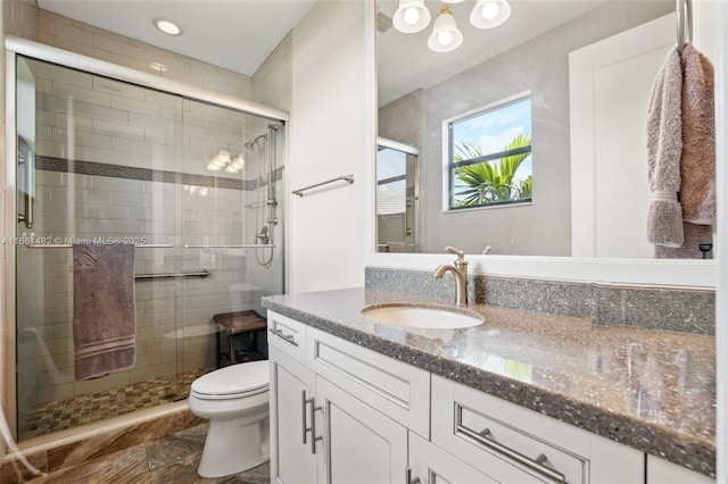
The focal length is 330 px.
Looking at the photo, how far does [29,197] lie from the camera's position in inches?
65.6

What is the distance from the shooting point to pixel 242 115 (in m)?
2.30

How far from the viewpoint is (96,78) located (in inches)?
73.2

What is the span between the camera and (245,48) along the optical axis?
2461 mm

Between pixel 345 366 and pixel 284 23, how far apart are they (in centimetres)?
229

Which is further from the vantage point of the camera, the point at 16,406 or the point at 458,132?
the point at 16,406

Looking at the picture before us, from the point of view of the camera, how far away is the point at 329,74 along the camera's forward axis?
1.88 m

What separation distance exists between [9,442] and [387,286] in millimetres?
1907

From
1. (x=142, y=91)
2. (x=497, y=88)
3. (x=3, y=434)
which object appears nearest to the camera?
(x=497, y=88)

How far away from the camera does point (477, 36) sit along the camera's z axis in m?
1.19

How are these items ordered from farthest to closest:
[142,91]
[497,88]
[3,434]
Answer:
[142,91] → [3,434] → [497,88]

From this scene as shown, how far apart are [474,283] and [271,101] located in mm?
2226

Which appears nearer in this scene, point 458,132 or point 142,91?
point 458,132

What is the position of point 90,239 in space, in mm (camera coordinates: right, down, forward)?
(-1607, -17, 1910)

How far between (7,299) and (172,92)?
1391 mm

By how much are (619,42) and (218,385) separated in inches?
77.9

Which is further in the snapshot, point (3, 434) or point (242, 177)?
point (242, 177)

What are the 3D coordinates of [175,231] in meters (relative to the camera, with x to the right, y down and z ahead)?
(-1.30, -0.07, 2.24)

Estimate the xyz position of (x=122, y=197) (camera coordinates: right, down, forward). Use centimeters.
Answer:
(-159, -30, 214)

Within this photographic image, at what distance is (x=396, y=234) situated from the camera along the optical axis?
4.87ft

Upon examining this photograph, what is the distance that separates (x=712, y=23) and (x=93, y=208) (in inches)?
109

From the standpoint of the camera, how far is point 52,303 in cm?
178

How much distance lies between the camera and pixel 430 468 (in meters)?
0.64
